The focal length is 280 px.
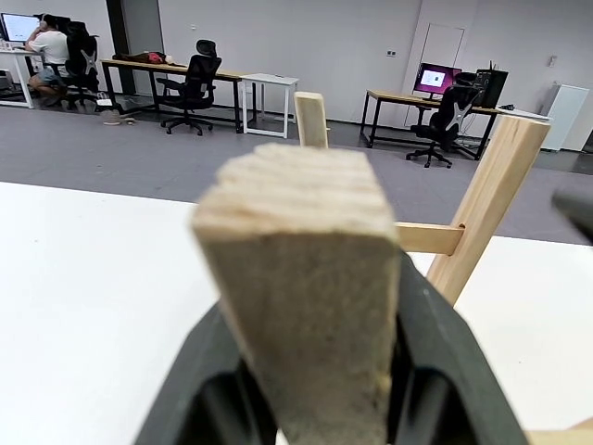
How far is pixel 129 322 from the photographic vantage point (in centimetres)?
29.1

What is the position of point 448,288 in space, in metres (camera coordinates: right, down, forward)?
(0.113, 0.044, 0.235)

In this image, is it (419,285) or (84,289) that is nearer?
(419,285)

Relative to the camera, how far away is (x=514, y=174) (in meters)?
0.19

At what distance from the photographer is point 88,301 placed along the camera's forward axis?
30.5 cm

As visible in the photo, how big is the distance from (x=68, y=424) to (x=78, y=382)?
0.03 meters

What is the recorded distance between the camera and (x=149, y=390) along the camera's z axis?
0.24m

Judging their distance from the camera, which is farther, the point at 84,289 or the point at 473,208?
the point at 84,289

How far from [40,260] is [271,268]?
45.2 cm

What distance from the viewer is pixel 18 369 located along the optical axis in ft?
0.78

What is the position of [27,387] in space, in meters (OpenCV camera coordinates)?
(-0.236, 0.124, 0.226)

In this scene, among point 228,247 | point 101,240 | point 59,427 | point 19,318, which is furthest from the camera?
point 101,240

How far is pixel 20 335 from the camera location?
0.863 ft

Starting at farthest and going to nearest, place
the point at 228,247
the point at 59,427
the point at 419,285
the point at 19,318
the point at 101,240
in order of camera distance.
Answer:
the point at 101,240, the point at 19,318, the point at 59,427, the point at 419,285, the point at 228,247

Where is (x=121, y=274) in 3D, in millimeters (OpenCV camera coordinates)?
(-236, 47, 345)

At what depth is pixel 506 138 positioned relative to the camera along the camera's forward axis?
0.649 feet

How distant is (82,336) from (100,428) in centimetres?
10.0

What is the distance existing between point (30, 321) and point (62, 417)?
122 millimetres

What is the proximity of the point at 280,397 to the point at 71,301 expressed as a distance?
352mm

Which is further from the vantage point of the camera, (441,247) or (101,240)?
(101,240)

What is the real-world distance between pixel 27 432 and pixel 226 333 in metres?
0.27

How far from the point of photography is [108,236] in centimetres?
40.2

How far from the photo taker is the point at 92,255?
1.205ft
